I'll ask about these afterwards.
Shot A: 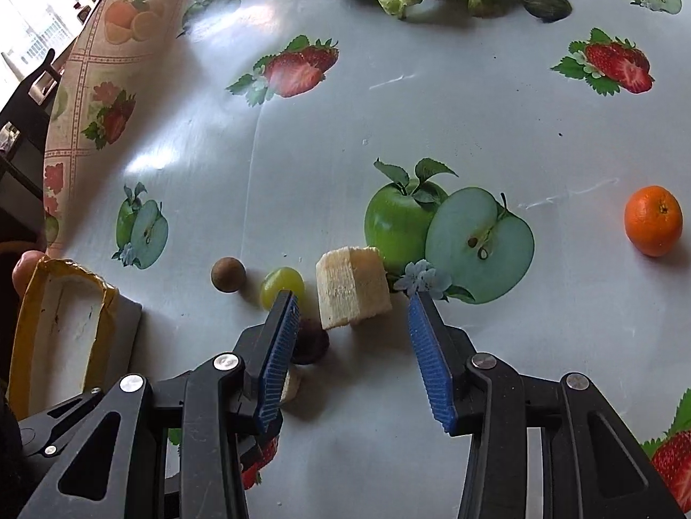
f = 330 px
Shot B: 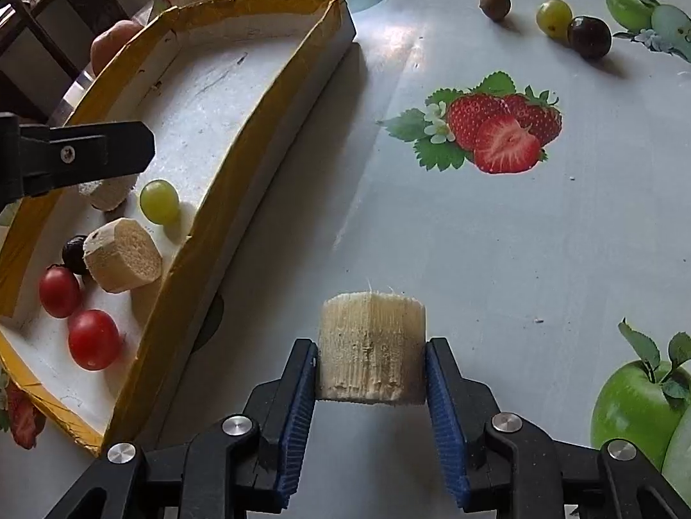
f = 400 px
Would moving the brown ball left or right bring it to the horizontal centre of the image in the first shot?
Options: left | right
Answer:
right
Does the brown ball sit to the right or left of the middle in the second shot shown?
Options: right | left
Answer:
right
